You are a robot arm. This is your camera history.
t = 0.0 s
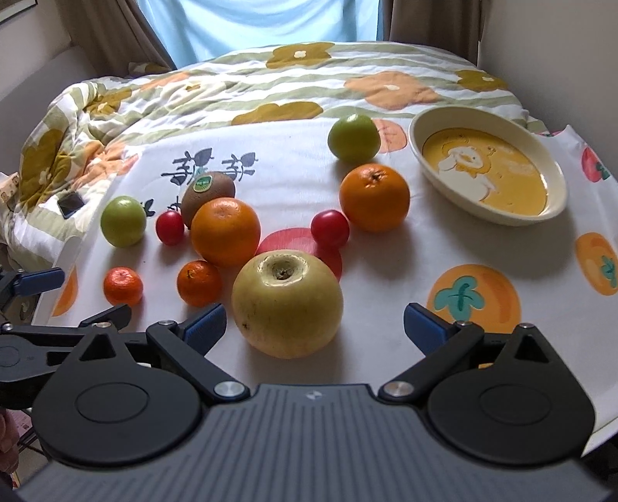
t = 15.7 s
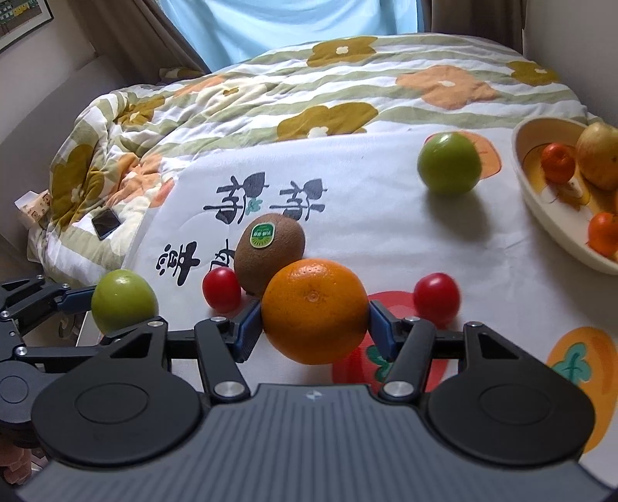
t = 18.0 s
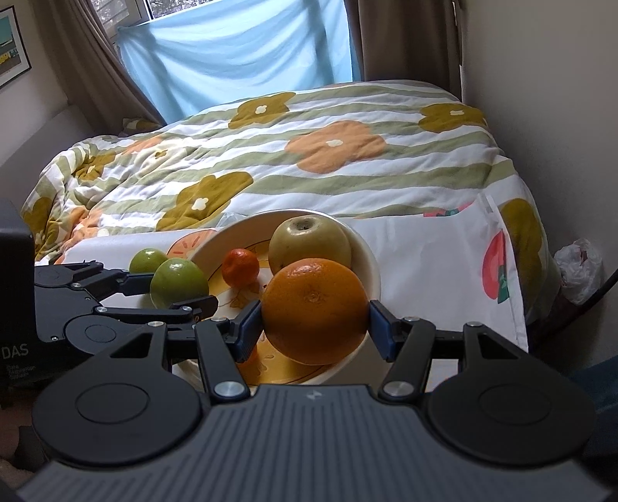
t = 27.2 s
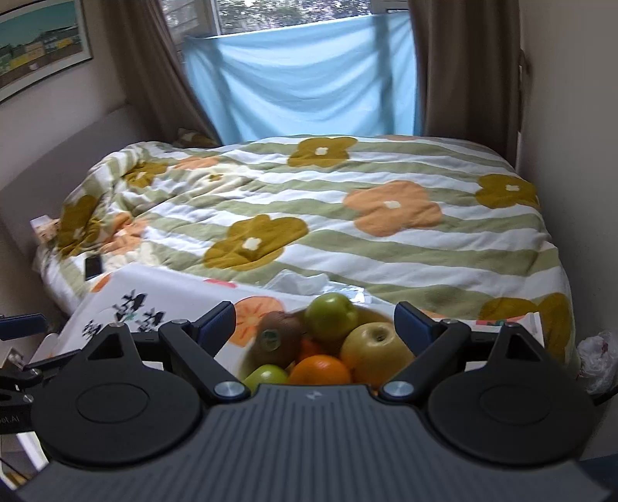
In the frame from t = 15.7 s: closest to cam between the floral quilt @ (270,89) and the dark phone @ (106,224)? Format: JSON {"value": "dark phone"}
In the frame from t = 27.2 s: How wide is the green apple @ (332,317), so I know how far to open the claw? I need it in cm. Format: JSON {"value_cm": 5.4}
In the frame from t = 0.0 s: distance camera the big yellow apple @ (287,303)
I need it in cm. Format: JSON {"value_cm": 15.8}
